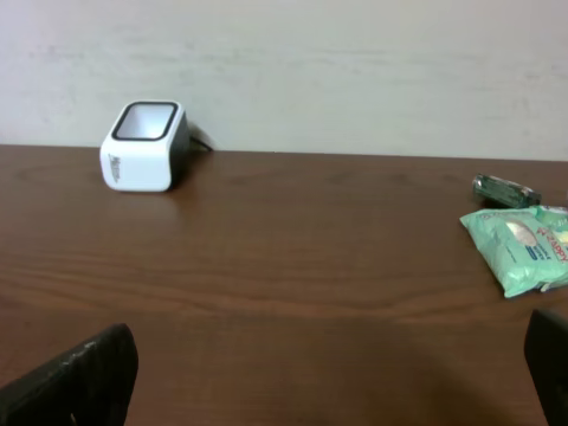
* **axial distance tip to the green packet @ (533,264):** 222 mm
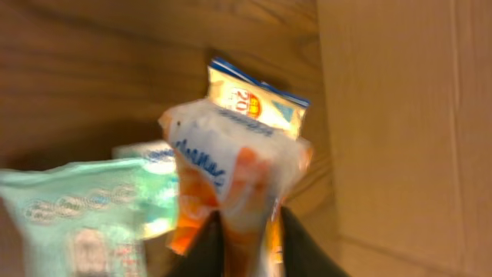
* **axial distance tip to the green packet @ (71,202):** 55 mm
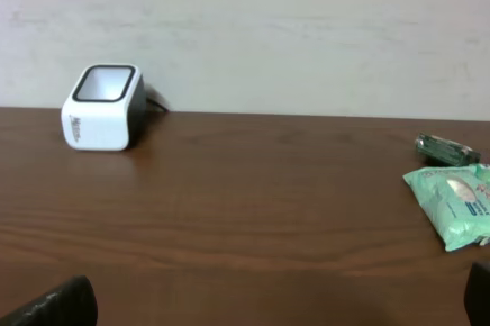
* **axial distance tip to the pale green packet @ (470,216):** 226 mm
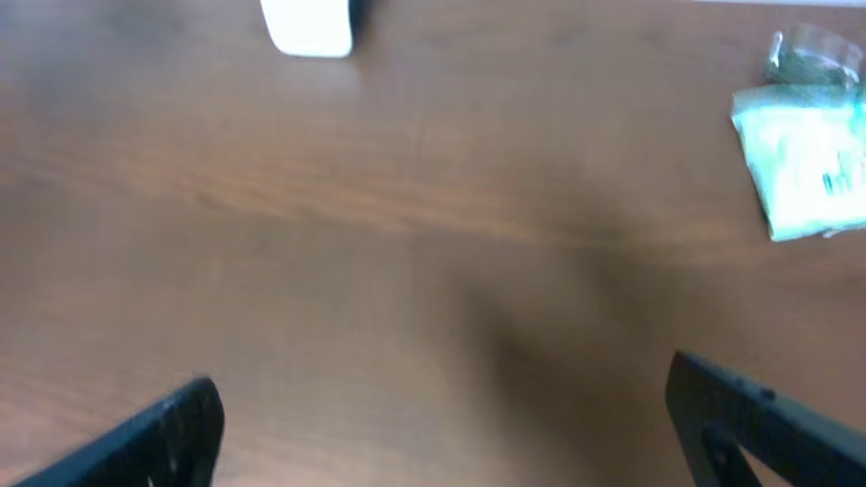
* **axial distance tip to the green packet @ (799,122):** 274 mm
